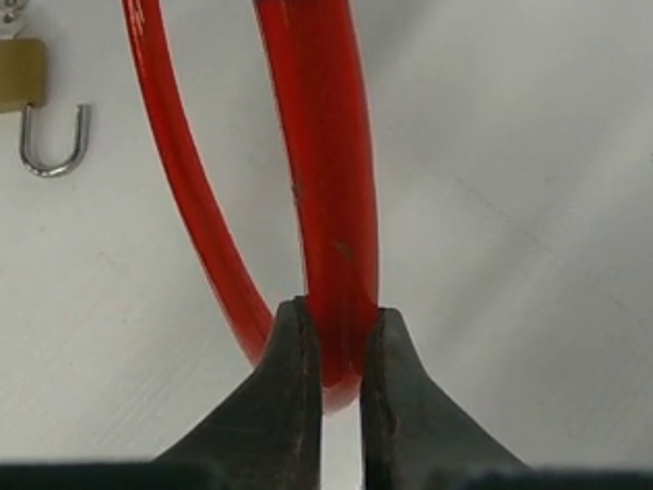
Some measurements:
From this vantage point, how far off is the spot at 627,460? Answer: Maybe 11.2in.
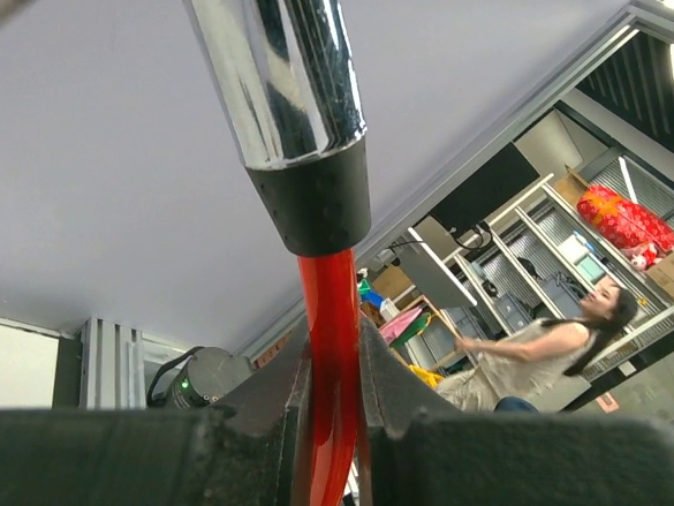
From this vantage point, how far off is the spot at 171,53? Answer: Maybe 19.8in.
